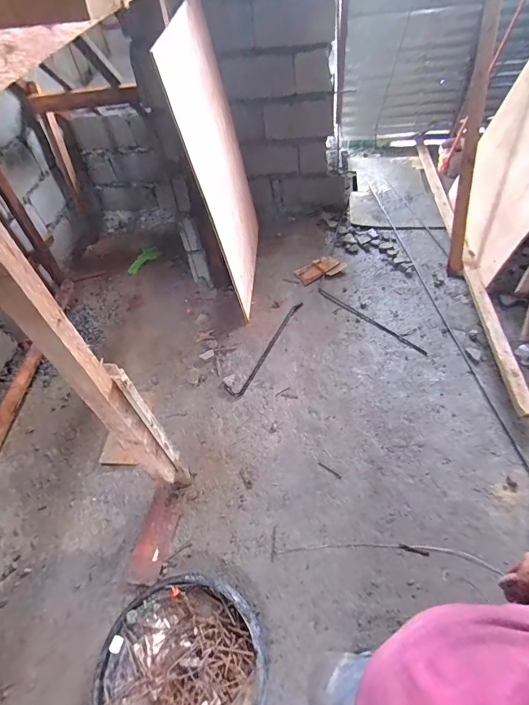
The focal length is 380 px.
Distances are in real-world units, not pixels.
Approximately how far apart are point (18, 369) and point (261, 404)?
1310 millimetres

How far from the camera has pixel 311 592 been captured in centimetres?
126.6

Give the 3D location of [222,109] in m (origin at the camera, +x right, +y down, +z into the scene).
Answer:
(-0.204, -1.193, 1.890)

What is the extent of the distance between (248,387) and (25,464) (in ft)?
3.369

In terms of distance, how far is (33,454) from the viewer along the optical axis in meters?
1.702

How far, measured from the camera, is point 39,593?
1339 mm

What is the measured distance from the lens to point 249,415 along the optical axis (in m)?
1.685

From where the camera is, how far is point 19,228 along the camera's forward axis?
202.6 centimetres

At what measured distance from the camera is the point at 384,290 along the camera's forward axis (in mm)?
2161

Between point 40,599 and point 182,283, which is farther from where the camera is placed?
point 182,283

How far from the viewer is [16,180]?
211.5cm

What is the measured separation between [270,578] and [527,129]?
7.404 ft

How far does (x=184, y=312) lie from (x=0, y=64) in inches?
63.79

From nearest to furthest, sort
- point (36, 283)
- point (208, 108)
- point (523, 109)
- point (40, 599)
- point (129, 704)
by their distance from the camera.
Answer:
1. point (36, 283)
2. point (129, 704)
3. point (40, 599)
4. point (208, 108)
5. point (523, 109)

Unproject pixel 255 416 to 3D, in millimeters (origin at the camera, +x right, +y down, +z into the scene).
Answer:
(-38, 278, 1681)

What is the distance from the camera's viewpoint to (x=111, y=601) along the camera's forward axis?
129.3 centimetres

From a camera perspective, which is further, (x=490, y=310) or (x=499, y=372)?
(x=490, y=310)

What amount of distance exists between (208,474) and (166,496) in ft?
0.587

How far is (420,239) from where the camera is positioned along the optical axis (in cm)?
241.3

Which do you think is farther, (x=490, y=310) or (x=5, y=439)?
(x=490, y=310)

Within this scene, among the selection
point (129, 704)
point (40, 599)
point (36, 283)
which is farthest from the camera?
point (40, 599)

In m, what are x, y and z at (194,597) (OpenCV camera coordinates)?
(-0.227, 0.797, 1.251)

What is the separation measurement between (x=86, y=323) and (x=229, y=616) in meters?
1.655
